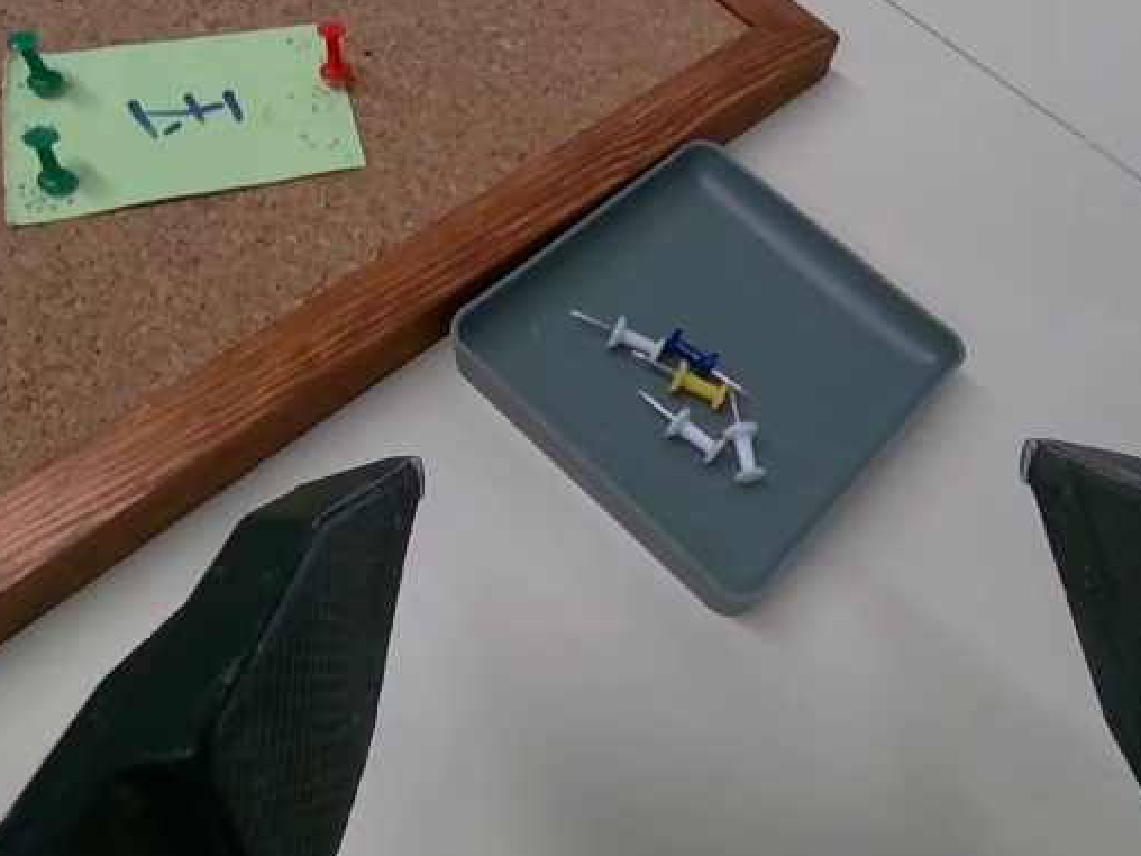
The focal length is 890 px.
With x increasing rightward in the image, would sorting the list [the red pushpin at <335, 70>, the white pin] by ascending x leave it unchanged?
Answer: yes
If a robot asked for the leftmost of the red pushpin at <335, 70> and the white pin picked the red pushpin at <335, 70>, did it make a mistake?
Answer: no
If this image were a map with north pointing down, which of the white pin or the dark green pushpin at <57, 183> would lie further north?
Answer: the white pin
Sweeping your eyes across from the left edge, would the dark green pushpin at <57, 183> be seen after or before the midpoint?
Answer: before
